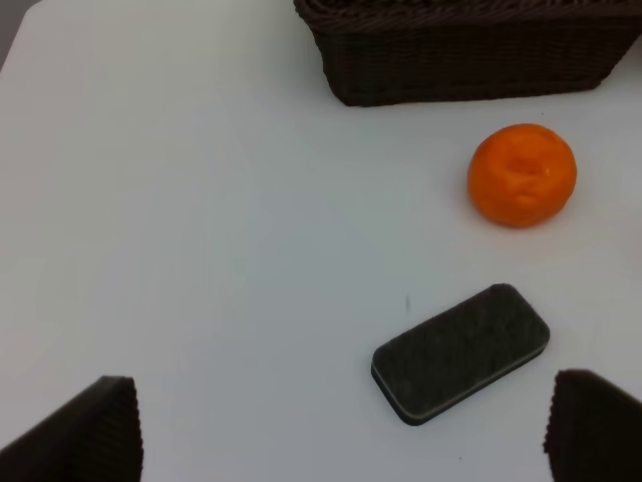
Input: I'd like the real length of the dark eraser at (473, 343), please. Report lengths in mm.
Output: 112
